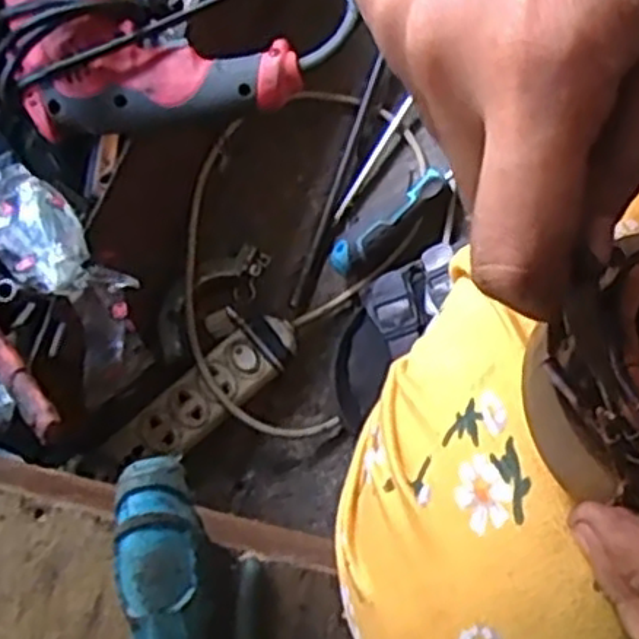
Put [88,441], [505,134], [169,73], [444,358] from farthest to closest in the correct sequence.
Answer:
[88,441] → [169,73] → [444,358] → [505,134]

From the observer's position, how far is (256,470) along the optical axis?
669 millimetres

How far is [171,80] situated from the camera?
0.555 metres

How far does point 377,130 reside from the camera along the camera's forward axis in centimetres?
70.4

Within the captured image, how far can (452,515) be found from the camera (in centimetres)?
22.4

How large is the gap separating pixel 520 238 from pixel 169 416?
0.528m

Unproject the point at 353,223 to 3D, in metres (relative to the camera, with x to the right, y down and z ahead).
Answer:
(0.030, -0.078, 0.680)

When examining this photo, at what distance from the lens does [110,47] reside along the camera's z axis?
0.548m

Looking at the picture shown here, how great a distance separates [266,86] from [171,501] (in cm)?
31.6

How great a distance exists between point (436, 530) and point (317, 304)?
18.74 inches

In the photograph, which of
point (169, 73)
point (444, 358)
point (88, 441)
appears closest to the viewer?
point (444, 358)

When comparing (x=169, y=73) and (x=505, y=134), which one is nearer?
(x=505, y=134)

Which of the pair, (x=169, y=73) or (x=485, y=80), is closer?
(x=485, y=80)

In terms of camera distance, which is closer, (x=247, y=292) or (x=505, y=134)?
(x=505, y=134)

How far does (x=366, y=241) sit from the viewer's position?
655 mm

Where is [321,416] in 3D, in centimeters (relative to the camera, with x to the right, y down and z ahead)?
(0.4, 7.6, 67.3)

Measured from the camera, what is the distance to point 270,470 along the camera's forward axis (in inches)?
26.32

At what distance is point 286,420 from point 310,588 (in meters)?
0.340

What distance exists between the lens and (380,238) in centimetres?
65.6

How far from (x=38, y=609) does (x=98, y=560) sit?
0.028 metres

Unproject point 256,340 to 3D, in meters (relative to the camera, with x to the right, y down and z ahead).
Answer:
(-0.046, 0.015, 0.656)

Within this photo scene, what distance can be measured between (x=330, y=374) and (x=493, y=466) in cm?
43.7

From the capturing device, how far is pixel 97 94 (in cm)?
55.6
